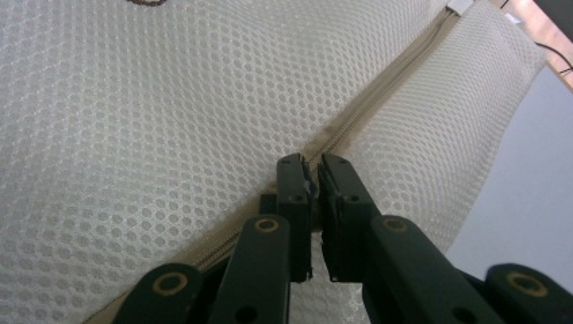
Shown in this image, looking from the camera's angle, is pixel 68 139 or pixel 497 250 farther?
pixel 497 250

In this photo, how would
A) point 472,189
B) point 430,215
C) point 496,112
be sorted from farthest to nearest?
point 496,112
point 472,189
point 430,215

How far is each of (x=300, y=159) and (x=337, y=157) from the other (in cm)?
1.2

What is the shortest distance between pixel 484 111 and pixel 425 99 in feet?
0.129

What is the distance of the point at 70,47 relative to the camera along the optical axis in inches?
3.44

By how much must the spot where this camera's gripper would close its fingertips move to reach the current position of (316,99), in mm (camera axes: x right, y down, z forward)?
(3, -31, 4)

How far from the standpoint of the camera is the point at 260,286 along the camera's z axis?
0.051 m

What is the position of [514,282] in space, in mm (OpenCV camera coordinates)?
(42, 22, 53)

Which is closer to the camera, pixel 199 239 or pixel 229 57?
pixel 199 239

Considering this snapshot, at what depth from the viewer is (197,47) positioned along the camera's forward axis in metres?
0.102

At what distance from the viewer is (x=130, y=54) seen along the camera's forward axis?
9.4 cm

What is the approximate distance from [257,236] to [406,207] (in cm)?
5.9

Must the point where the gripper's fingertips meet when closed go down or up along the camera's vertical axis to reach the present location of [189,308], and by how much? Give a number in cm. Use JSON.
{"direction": "down", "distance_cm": 1.8}

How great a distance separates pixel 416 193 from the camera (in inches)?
4.00

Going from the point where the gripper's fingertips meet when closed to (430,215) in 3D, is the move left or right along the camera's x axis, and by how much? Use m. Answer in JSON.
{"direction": "right", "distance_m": 0.041}

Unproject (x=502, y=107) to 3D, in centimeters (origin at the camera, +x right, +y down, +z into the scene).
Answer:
(11.6, -2.9, 15.6)

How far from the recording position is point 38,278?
2.76 inches

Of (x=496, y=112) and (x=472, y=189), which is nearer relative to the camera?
(x=472, y=189)

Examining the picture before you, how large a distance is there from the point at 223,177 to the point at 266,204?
0.018m

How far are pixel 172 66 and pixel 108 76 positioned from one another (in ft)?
0.063

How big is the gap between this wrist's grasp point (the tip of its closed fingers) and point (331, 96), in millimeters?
35

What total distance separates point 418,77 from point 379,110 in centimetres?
3.6

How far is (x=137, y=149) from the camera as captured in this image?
8.7 cm

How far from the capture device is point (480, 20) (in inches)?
7.08

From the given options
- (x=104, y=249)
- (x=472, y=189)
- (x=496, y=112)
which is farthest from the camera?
(x=496, y=112)

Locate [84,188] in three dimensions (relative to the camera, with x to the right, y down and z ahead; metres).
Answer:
(-0.055, 0.007, 0.079)

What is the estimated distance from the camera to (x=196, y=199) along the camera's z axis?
0.287ft
